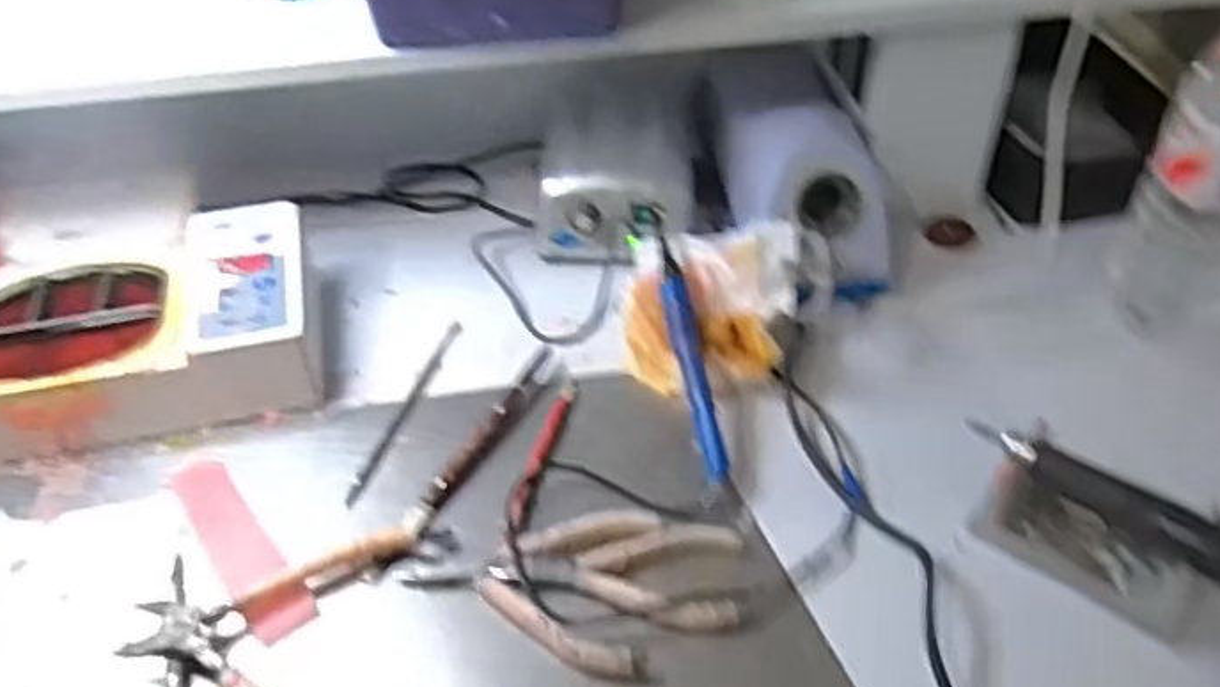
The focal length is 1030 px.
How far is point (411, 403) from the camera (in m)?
0.590
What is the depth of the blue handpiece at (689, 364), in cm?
57.1
